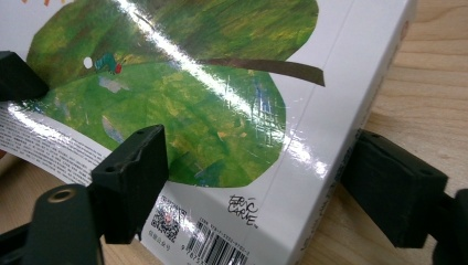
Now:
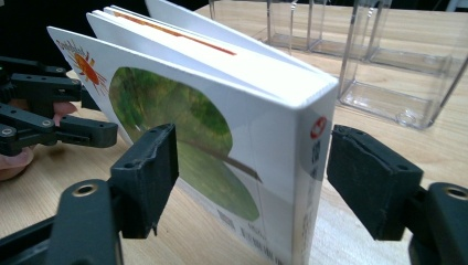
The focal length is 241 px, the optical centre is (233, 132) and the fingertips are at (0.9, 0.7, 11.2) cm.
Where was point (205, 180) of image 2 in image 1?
[193, 127]
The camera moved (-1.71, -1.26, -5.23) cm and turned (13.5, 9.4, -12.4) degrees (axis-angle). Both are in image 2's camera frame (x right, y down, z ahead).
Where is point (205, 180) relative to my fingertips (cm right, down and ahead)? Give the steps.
Match in image 1: (193, 127)
Lens distortion: small
With the camera's turn undone = (193, 127) rotated by (-13.5, -9.4, 12.4) degrees = (146, 172)
Shift in x = 146 - 205 = -59 px
Pixels from centre = 146 - 233 = -87 px
Depth = (focal length × move right - pixels from centre × move ahead) / shift = (241 × (-1.71) - (-87) × (-5.23)) / (-59) = (-412.11 - 455.01) / (-59) = -867.12 / (-59) = 14.7 cm
Right of the camera = (x - centre x) × depth / focal length = (205 - 233) × 14.7 / 241 = -1.7 cm
Down from the camera = (y - centre y) × depth / focal length = (180 - 132) × 14.7 / 241 = 2.9 cm
Offset = (right, down, depth) - fingertips = (-1.7, 2.9, 14.7) - (0.9, 0.7, 11.2) = (-2.6, 2.2, 3.5) cm
Between the fingers? no
